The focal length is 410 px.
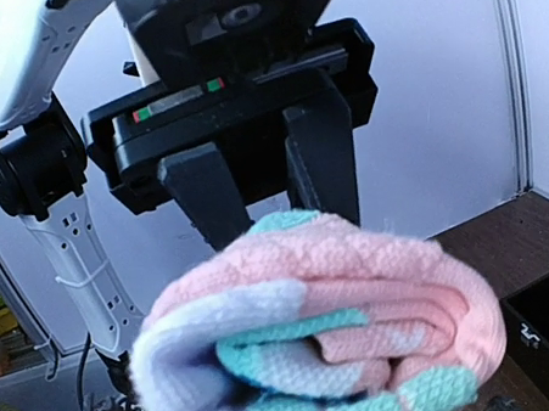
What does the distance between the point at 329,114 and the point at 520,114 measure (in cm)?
76.2

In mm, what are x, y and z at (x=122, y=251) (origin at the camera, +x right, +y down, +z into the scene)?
(-260, 77, 670)

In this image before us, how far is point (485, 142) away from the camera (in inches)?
28.59

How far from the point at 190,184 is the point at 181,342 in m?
0.060

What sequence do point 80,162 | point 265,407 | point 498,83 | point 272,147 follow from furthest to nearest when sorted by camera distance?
point 498,83, point 80,162, point 272,147, point 265,407

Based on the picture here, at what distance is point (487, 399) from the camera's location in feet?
1.281

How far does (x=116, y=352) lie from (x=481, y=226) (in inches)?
24.56

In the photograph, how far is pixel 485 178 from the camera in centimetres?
75.4

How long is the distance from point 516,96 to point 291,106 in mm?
756

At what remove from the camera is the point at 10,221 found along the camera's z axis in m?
0.595

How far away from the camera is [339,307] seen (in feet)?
0.225

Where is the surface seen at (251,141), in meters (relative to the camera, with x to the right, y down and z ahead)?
(-0.007, -0.020, 0.128)

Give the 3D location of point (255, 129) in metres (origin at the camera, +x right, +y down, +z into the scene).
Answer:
(-0.006, -0.023, 0.123)

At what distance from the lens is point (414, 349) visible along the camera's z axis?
0.068 meters

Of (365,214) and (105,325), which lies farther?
(365,214)

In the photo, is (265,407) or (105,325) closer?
(265,407)

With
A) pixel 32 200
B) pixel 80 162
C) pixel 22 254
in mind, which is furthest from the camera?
pixel 22 254

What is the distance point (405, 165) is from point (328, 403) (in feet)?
2.245

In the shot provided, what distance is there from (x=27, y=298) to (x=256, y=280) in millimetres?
748

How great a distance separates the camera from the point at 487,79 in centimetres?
68.0

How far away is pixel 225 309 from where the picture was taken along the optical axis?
6.3 cm

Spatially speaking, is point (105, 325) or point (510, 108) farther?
point (510, 108)

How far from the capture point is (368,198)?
706 mm
